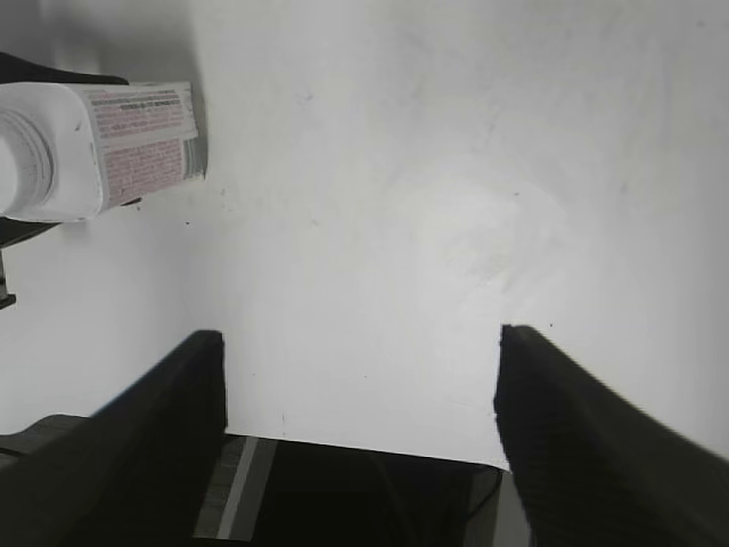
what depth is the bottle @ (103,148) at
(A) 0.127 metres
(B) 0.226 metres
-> B
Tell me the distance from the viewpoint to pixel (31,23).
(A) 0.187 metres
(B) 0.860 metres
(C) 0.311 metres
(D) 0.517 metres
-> C
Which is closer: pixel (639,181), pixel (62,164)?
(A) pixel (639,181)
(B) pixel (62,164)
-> B
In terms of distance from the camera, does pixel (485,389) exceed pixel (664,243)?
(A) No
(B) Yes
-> B
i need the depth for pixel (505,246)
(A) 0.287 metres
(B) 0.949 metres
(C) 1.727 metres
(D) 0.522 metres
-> A
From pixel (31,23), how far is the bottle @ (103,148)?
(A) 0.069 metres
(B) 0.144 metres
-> B
